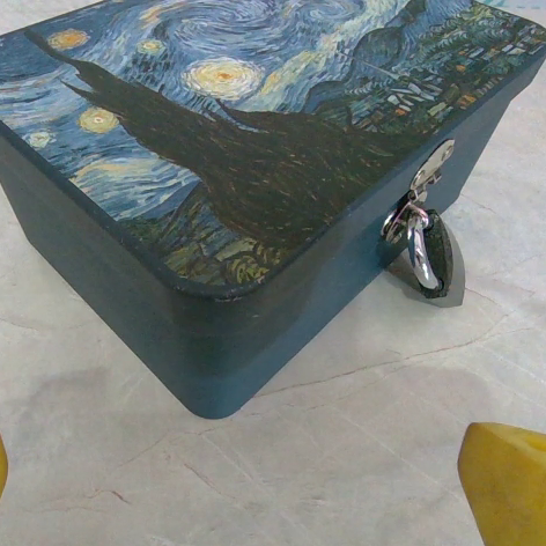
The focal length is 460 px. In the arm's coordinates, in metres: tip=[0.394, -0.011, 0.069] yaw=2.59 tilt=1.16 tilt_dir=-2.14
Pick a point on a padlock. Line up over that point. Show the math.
Padlock: pixel (433, 252)
Spot straight below the gripper: (223, 513)
Error right in the picture ≈ 0.068 m
Error up in the picture ≈ 0.070 m
Picture right, in the arm's axes = (cos(yaw), sin(yaw)) = (cos(2.59), sin(2.59)) = (-0.852, 0.524)
Picture up, in the arm's axes = (-sin(yaw), cos(yaw)) = (-0.524, -0.852)
Move = error right × picture right + error up × picture up = 0.068 × (-0.852, 0.524) + 0.070 × (-0.524, -0.852) = (-0.095, -0.024) m
Target = tip + move = (0.394, -0.011) + (-0.095, -0.024) = (0.299, -0.035) m
Length of the move = √((-0.095)² + (-0.024)²) = 0.098 m
Lined up already (within 0.02 m)? 0.098 ≥ 0.02, so no
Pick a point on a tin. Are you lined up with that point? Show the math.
Tin: pixel (211, 150)
Spot straight below the gripper: (223, 513)
Error right in the picture ≈ -0.005 m
Error up in the picture ≈ 0.066 m
Picture right, in the arm's axes = (cos(yaw), sin(yaw)) = (cos(2.59), sin(2.59)) = (-0.852, 0.524)
Picture up, in the arm's axes = (-sin(yaw), cos(yaw)) = (-0.524, -0.852)
Move = error right × picture right + error up × picture up = -0.005 × (-0.852, 0.524) + 0.066 × (-0.524, -0.852) = (-0.030, -0.059) m
Target = tip + move = (0.394, -0.011) + (-0.030, -0.059) = (0.364, -0.070) m
Length of the move = √((-0.030)² + (-0.059)²) = 0.066 m
Lined up (within 0.02 m)? 0.066 ≥ 0.02, so no
